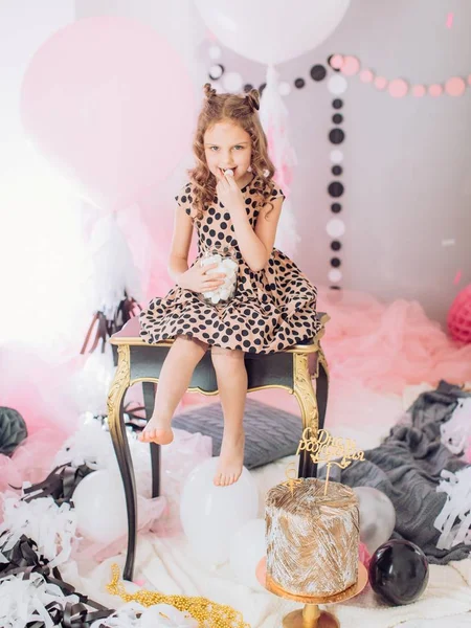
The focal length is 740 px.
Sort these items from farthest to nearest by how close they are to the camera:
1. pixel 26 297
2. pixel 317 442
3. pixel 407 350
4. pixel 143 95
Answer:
pixel 407 350, pixel 26 297, pixel 143 95, pixel 317 442

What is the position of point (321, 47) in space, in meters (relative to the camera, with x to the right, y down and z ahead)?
(0.46, -1.41, 3.91)

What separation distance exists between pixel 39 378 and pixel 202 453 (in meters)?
0.70

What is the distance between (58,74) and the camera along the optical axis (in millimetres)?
2426

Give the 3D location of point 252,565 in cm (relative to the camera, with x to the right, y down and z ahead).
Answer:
(4, 61, 179)

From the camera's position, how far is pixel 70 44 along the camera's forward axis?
245cm

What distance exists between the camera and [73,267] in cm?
316

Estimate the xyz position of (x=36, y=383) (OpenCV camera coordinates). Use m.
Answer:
(-0.73, 0.25, 2.70)

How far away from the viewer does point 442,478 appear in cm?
235

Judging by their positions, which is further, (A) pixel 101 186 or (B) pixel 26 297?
(B) pixel 26 297

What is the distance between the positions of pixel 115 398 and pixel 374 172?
8.47 feet

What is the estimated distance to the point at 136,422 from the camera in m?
2.61

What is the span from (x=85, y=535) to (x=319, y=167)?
2.62 metres

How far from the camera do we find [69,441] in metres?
2.36

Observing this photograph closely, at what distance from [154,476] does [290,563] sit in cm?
83

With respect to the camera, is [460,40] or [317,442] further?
[460,40]

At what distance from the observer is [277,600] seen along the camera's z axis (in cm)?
181

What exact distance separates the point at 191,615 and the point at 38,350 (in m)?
1.39

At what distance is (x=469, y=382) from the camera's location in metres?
3.27

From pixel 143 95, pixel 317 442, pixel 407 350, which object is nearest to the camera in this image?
pixel 317 442

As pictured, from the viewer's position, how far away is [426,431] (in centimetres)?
276

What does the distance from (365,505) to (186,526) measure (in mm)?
476

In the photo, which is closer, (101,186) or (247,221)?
(247,221)
